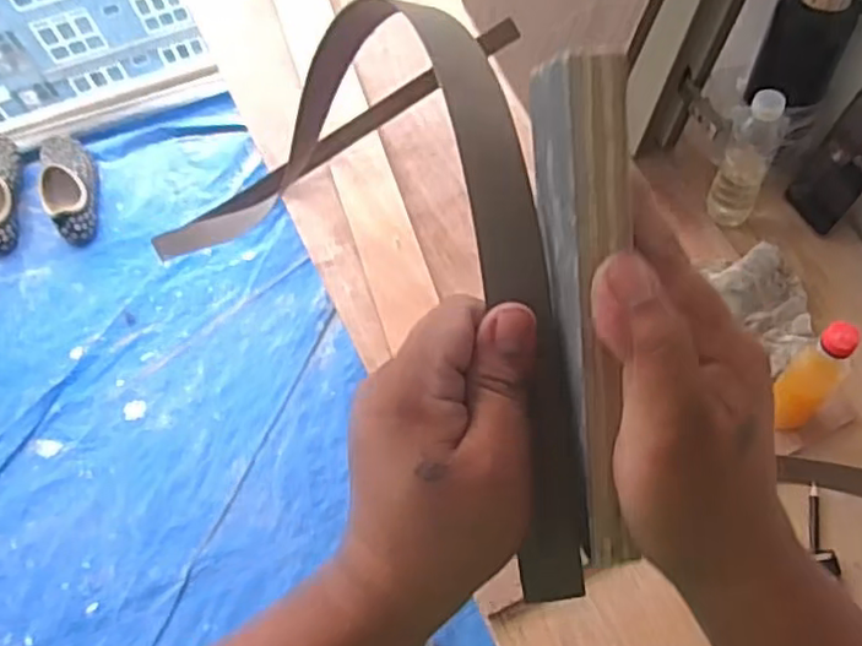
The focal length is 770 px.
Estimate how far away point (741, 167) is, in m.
0.84
